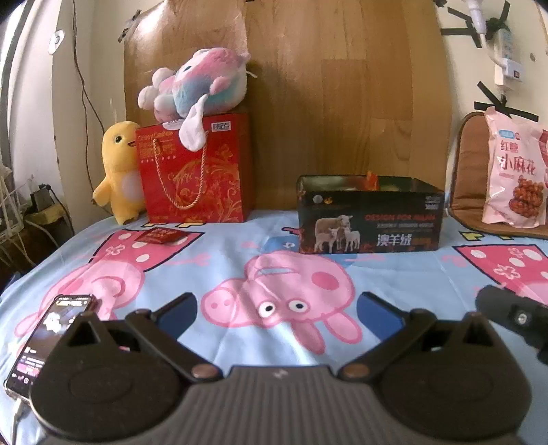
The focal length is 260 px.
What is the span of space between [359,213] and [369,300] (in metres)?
0.19

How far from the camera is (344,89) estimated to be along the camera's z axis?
0.42m

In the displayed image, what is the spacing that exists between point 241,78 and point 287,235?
0.29 meters

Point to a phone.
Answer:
[41, 346]

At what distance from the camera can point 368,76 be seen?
0.40m

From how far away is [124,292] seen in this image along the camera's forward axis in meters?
0.26

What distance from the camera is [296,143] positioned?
490 mm

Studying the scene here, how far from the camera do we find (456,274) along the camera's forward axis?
25.6 cm

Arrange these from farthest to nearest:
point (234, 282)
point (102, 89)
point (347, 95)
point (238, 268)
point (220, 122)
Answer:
point (102, 89), point (347, 95), point (220, 122), point (238, 268), point (234, 282)

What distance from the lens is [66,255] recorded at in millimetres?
348

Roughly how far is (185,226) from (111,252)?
147 mm

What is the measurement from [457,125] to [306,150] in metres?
0.34

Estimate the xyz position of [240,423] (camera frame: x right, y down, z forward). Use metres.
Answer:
(-0.008, 0.037, 0.039)

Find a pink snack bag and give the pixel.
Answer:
(513, 170)

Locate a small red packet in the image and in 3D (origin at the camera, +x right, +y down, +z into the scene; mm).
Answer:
(157,236), at (-206, 1, 393)

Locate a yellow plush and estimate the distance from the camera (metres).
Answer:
(118, 170), 0.434 metres

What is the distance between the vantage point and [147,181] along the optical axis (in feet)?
1.44

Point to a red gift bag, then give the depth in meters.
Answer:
[195, 170], 0.423 meters

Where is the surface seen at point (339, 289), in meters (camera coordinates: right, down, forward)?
(0.061, 0.056, 0.256)

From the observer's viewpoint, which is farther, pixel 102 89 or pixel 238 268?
pixel 102 89

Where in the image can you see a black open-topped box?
(370,223)

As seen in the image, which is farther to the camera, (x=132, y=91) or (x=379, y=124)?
(x=132, y=91)

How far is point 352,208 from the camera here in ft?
0.99
